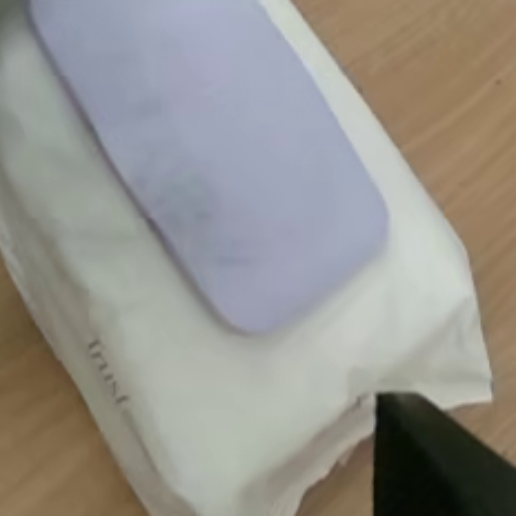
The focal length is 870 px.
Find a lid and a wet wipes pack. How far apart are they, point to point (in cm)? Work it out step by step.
Lid: pixel (205, 125), depth ≈ 22.6 cm
Wet wipes pack: pixel (276, 385), depth ≈ 22.3 cm
Offset across the image ≈ 7.0 cm
Depth offset = 22.6 - 22.3 = 0.3 cm
Straight-line distance = √(offset across the image² + depth offset²) = √(7.0² + 0.3²) = 7.0 cm
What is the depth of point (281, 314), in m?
0.220
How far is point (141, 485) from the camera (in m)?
0.242
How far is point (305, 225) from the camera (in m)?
0.227
